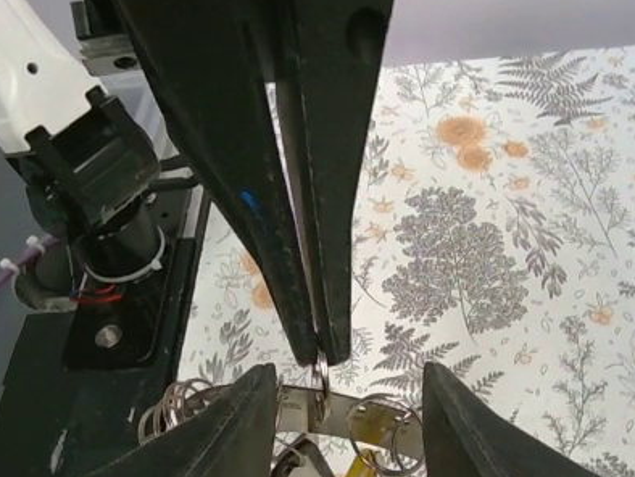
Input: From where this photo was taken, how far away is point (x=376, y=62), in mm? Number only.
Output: 121
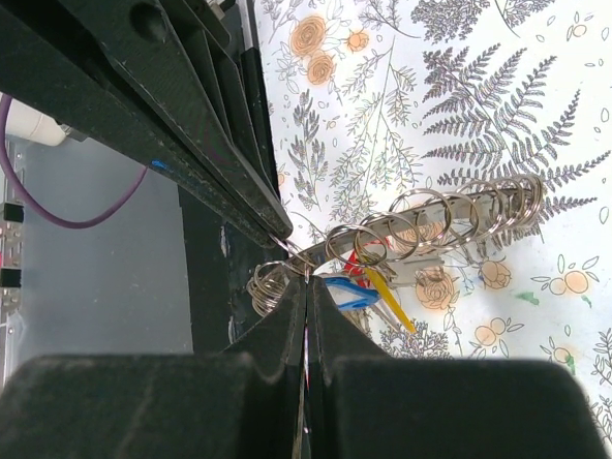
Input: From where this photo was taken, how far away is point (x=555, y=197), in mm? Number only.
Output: 242
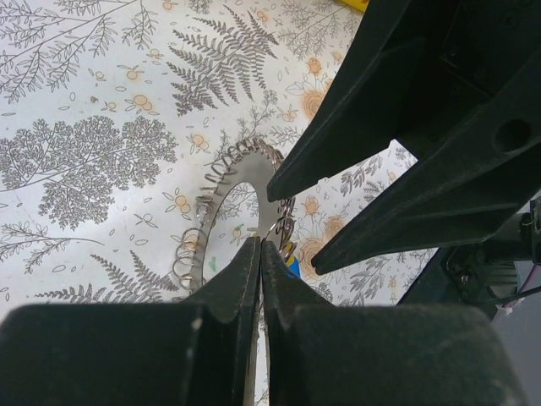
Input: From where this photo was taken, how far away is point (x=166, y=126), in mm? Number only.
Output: 297
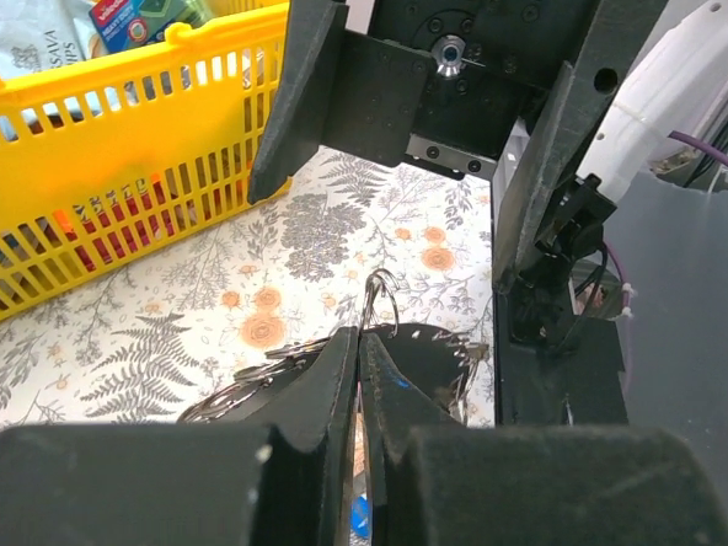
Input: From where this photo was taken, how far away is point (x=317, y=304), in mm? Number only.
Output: 517
